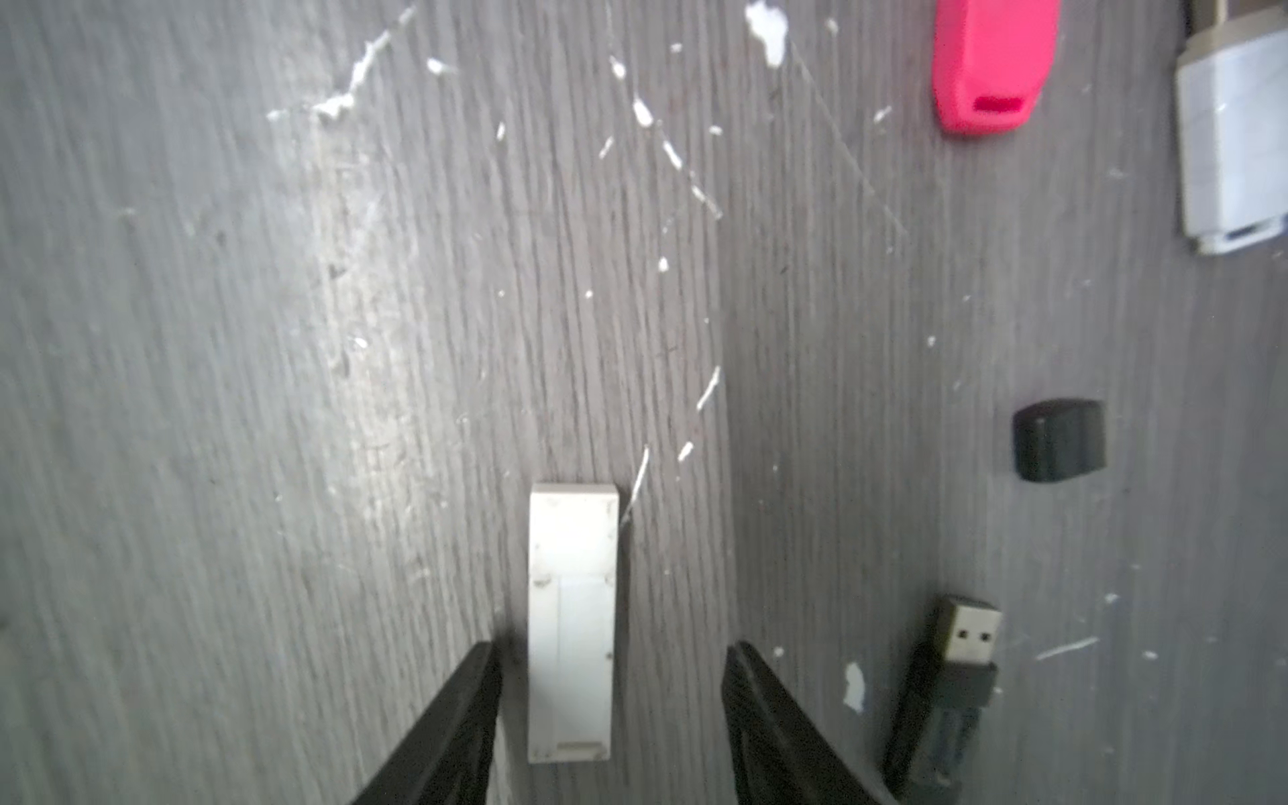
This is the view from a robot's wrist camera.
Scanning the photo from top to bottom, do you reach the short black USB drive at pixel [948, 687] before the flat white rectangular USB stick at pixel [573, 557]? No.
The gripper is over the short black USB drive at pixel [948, 687] and must go to the flat white rectangular USB stick at pixel [573, 557]. Which way across the image should it move, left or right? Left.
